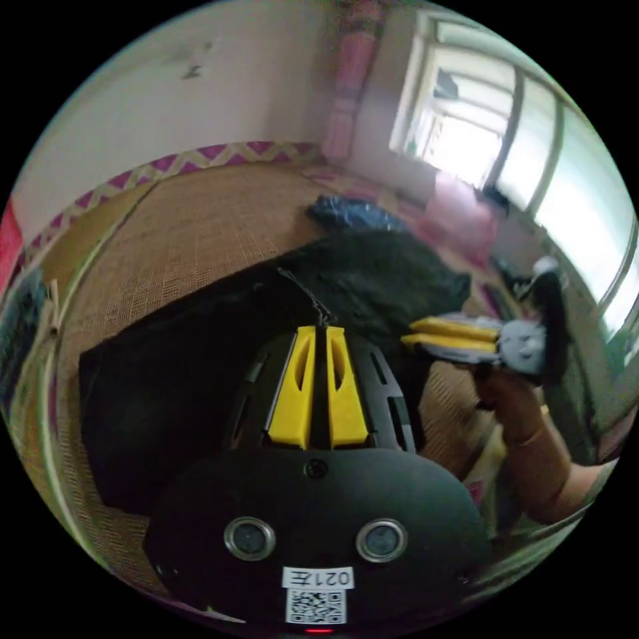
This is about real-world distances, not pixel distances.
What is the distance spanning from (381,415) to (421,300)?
0.307 metres

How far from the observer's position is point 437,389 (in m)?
0.246

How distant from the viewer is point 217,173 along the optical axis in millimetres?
975

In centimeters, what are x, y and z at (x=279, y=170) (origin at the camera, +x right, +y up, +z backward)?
(-32.6, 117.7, -111.5)

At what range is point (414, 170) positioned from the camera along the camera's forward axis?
1.073m

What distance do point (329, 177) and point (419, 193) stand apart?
70.3 centimetres

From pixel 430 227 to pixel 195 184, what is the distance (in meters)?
1.344

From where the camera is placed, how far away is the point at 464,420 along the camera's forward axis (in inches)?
8.68

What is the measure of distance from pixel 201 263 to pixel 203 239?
0.378 ft

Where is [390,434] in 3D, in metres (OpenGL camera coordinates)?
(0.025, -0.040, -0.060)

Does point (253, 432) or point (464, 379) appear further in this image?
point (464, 379)

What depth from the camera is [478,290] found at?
45.0 cm

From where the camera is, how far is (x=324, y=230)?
0.503 meters

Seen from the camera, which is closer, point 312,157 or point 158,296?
point 158,296

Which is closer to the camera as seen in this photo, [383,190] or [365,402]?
[365,402]

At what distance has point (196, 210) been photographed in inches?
20.84

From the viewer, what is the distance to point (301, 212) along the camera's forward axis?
589 mm

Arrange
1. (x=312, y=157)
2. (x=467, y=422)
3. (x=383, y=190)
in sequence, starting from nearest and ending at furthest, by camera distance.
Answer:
(x=467, y=422)
(x=383, y=190)
(x=312, y=157)

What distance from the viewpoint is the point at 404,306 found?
294 mm

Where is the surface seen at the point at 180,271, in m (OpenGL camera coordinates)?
(-0.306, 0.120, -0.328)

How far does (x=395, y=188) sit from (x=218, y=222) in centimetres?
146.3

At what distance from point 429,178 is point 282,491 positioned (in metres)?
1.732

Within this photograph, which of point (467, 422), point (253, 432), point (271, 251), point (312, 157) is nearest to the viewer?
point (253, 432)
